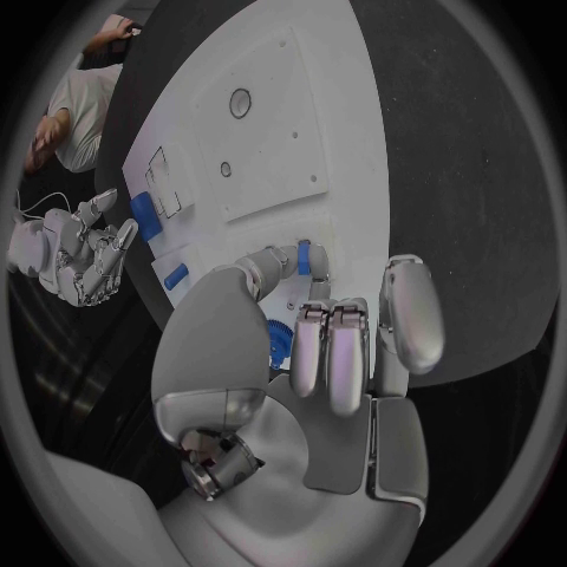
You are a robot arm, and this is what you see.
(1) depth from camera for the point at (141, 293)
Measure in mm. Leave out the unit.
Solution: 396
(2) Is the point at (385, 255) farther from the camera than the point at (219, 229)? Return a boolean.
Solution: false
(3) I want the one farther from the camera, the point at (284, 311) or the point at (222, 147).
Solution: point at (284, 311)
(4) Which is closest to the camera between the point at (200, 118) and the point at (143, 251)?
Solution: point at (200, 118)
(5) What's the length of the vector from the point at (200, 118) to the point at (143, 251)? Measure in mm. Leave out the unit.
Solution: 288
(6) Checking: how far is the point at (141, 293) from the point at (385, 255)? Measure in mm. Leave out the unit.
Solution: 618
